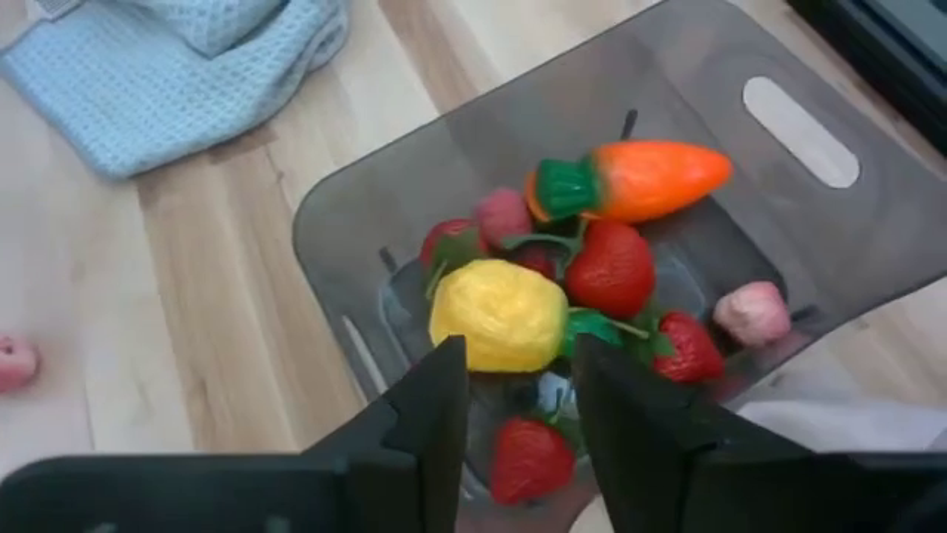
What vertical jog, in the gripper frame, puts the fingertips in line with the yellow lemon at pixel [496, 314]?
down 3 cm
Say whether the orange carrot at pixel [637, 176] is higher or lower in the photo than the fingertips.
higher
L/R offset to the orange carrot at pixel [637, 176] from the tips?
right 6 cm
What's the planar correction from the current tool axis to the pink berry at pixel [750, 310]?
right 11 cm, then down 3 cm
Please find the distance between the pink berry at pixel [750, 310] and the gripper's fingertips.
14 cm
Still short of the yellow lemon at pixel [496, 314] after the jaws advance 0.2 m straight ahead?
no
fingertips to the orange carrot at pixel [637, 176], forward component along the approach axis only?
12 cm
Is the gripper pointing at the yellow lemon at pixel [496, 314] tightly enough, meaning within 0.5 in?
no
